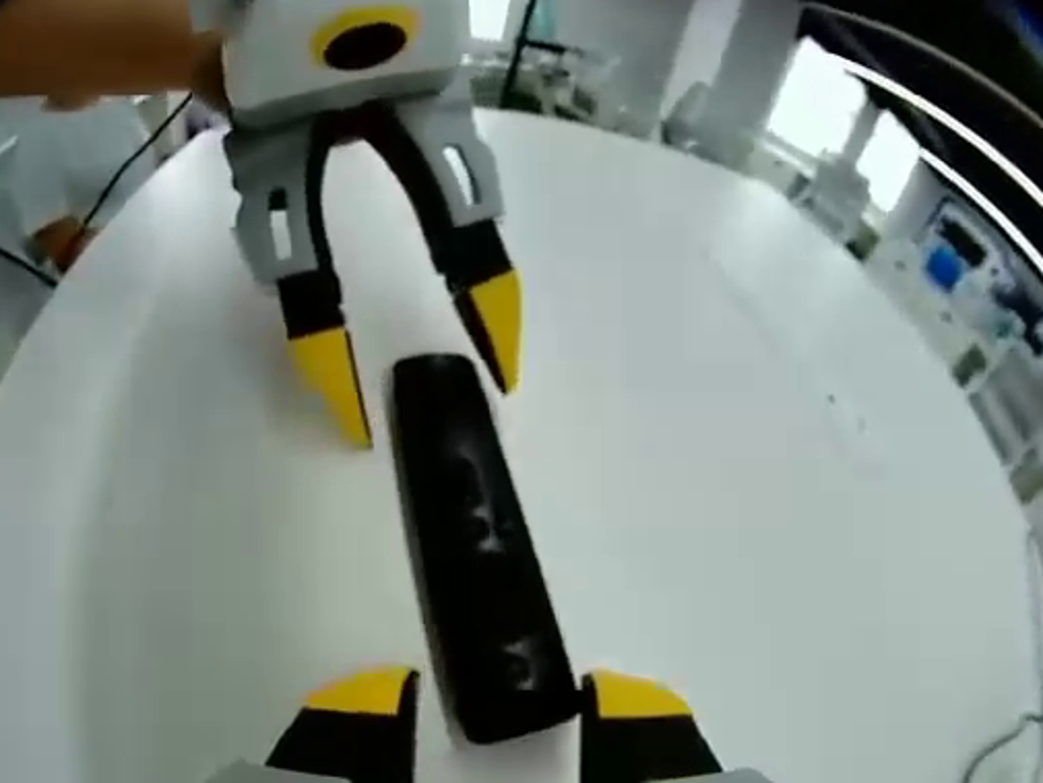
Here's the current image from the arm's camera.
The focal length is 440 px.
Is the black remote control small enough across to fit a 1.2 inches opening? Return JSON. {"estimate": false}
